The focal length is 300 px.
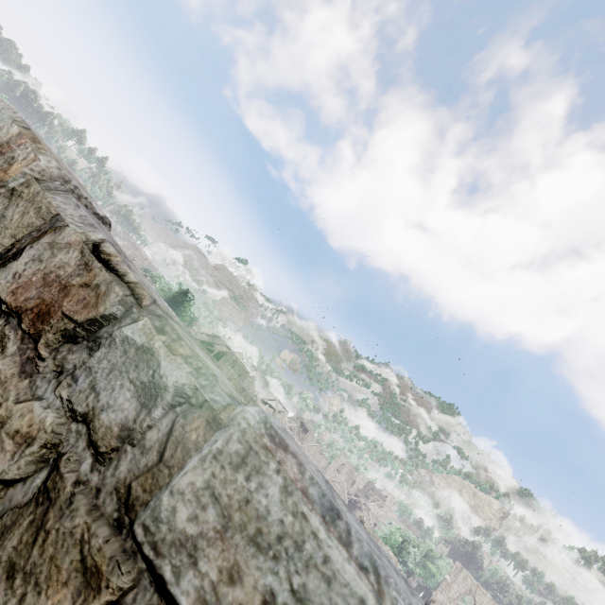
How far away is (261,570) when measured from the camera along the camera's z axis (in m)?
0.65

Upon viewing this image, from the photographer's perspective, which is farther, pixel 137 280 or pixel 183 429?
pixel 137 280

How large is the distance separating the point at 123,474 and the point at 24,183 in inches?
52.8

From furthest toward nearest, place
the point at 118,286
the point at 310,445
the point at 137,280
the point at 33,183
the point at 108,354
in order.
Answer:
the point at 310,445 > the point at 33,183 > the point at 137,280 > the point at 118,286 > the point at 108,354

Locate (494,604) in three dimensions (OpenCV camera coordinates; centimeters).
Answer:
(2244, 3523, 3528)

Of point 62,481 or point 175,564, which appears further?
point 62,481

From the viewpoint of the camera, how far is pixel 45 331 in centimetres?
99

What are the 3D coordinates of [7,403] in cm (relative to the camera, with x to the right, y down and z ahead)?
(-87, 30, 89)

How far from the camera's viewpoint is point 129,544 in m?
0.72

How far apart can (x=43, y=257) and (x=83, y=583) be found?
3.39 ft

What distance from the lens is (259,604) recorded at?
62 centimetres

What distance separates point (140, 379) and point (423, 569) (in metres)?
65.8

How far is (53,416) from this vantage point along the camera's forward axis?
87 centimetres

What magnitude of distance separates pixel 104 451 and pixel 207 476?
0.31 m

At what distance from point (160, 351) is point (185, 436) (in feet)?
0.88

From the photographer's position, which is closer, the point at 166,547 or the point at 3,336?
the point at 166,547

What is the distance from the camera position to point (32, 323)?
1008 millimetres

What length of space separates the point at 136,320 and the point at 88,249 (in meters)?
0.40

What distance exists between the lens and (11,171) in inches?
52.4

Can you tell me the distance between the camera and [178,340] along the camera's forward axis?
98cm

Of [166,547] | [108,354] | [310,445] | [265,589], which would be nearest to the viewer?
[265,589]

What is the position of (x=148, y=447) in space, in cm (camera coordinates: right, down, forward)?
(-41, 39, 81)

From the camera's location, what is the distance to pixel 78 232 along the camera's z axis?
46.8 inches
